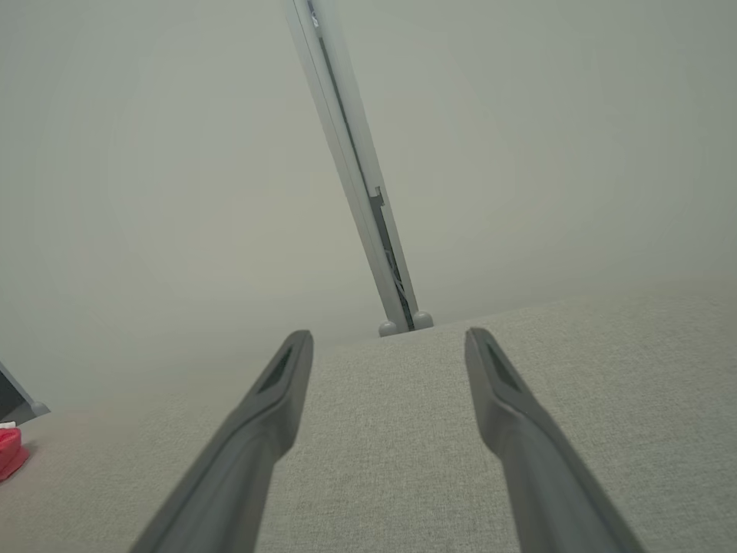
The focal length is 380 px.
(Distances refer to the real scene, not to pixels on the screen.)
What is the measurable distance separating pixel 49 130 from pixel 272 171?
0.424 metres

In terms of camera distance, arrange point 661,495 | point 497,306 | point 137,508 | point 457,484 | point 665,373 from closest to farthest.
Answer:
1. point 661,495
2. point 457,484
3. point 665,373
4. point 137,508
5. point 497,306

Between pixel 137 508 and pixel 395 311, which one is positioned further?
pixel 395 311

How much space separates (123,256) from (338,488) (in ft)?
2.427

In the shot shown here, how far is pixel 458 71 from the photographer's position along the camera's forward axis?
2.004ft

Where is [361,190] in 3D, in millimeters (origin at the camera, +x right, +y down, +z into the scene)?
(-12, -154, 699)

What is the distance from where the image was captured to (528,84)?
0.603 meters

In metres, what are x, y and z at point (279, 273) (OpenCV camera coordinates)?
(-0.178, -0.006, 0.769)

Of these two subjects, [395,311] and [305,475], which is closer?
[305,475]

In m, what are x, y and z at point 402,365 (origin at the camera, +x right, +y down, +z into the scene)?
(0.036, 0.096, 0.397)

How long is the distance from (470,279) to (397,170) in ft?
0.819

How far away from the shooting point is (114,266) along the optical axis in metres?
0.806

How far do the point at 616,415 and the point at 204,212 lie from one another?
72.7 cm

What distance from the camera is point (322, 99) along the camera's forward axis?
651 millimetres

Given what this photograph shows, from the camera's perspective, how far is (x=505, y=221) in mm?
683

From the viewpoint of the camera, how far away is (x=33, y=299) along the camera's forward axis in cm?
85.7

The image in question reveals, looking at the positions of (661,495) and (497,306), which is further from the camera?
(497,306)

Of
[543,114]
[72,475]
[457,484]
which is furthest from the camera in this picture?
[543,114]

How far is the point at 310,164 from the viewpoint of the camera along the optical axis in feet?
2.260

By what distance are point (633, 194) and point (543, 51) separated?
0.926ft

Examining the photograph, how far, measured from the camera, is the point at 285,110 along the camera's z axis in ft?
2.174

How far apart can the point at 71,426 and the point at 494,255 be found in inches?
28.40

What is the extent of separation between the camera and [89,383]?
36.63 inches
